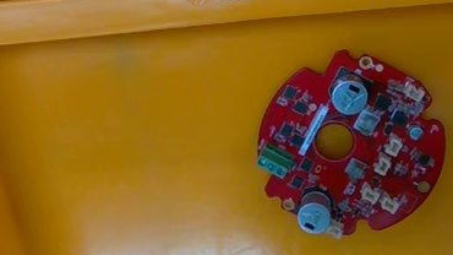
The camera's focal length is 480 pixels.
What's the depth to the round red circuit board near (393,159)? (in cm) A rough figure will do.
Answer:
Roughly 24 cm.
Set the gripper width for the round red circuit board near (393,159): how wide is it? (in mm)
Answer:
Best guess: 91 mm.
